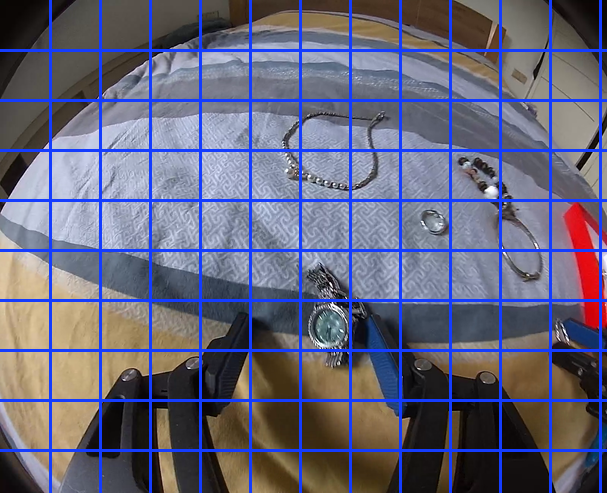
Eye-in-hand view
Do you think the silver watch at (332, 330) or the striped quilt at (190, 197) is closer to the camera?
The silver watch.

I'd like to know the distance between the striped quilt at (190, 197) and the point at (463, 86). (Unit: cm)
My estimate is 70.0 centimetres.

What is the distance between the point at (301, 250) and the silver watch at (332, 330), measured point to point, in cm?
I get 4.6 centimetres.

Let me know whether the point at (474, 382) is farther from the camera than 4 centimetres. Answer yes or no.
yes

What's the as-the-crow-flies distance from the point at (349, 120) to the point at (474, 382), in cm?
I get 23.6 centimetres.

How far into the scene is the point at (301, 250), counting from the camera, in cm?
Around 12.8 centimetres.

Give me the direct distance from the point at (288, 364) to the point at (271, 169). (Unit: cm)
About 12.8 centimetres, straight-line.

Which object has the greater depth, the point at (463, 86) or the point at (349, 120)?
The point at (463, 86) is farther.

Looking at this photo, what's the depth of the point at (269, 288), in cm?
Roughly 11.6 centimetres from the viewpoint.

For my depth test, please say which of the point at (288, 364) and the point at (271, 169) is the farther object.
The point at (271, 169) is further.

